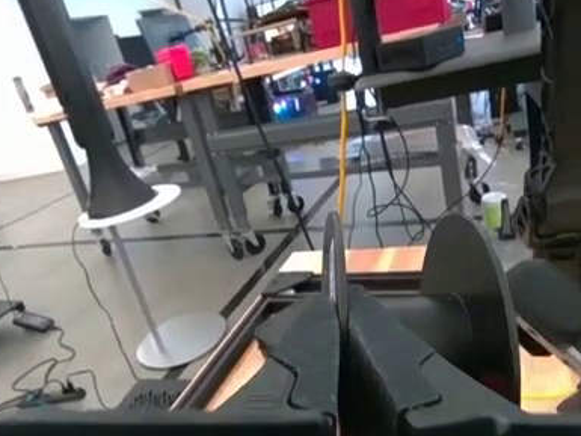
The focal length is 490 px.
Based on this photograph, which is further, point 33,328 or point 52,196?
point 52,196

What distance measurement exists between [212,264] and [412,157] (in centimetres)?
123.9

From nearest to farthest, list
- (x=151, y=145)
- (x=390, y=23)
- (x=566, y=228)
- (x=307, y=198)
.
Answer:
(x=566, y=228)
(x=390, y=23)
(x=307, y=198)
(x=151, y=145)

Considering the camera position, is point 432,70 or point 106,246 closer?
point 432,70

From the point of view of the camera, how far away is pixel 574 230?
0.484 metres

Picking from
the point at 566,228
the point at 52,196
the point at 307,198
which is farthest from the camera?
the point at 52,196

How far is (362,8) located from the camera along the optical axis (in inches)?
35.14

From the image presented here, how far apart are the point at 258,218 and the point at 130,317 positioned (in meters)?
1.066

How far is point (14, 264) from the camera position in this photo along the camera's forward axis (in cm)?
351.9

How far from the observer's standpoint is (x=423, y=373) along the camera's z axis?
2.62 inches

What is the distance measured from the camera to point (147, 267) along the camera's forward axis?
2.883 meters

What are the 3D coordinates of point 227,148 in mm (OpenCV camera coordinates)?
(-317, -347, 2471)

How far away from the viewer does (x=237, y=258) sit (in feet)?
8.816

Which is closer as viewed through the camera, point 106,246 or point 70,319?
point 70,319

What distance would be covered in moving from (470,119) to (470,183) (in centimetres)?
35.4

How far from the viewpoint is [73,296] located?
2772mm

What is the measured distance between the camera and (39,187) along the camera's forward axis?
507.7 cm

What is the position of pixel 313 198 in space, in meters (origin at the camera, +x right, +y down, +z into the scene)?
(0.144, -0.122, 3.115)

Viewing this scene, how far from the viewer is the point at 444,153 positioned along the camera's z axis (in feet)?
6.674

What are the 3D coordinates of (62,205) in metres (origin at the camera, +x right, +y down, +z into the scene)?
(-2.060, -0.107, 4.430)

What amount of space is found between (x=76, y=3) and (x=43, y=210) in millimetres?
2111

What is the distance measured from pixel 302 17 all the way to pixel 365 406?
217.0cm

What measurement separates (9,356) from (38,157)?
11.791ft
